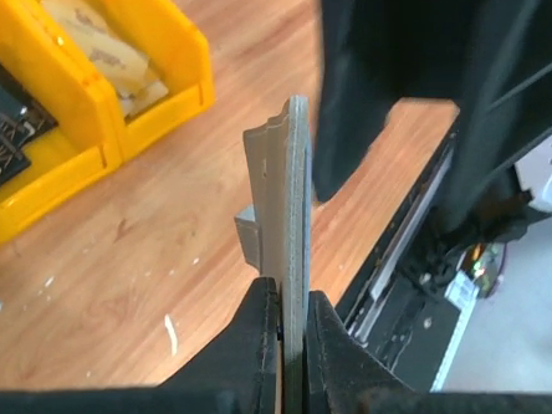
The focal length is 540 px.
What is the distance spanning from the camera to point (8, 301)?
406 millimetres

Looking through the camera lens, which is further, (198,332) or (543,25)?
(198,332)

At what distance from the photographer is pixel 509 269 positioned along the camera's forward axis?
717 millimetres

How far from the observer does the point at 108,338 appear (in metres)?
0.43

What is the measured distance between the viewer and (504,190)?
56.2 centimetres

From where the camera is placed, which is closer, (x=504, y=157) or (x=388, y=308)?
(x=504, y=157)

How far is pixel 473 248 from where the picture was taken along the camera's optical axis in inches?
25.27

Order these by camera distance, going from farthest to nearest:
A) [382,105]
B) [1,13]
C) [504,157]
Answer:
[1,13], [382,105], [504,157]

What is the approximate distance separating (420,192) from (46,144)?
0.44 metres

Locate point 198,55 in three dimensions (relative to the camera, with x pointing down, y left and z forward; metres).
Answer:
(-0.139, 0.071, 0.502)

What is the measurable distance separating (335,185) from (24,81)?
0.38m

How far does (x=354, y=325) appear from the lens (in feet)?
1.82

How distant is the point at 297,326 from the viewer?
0.351 ft

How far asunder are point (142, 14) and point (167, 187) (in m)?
0.16

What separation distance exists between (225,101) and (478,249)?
1.221ft

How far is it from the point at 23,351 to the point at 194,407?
41.5 centimetres

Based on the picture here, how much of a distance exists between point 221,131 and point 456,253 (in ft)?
1.05

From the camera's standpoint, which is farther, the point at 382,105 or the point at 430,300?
the point at 430,300

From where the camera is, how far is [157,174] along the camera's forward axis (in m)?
0.51

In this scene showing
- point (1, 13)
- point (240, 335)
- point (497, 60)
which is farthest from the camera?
point (1, 13)

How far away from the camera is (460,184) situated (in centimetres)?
14.8

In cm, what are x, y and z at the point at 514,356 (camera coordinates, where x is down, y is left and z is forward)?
(18.8, -30.1, 65.6)

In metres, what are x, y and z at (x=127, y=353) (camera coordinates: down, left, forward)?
(0.119, 0.119, 0.434)
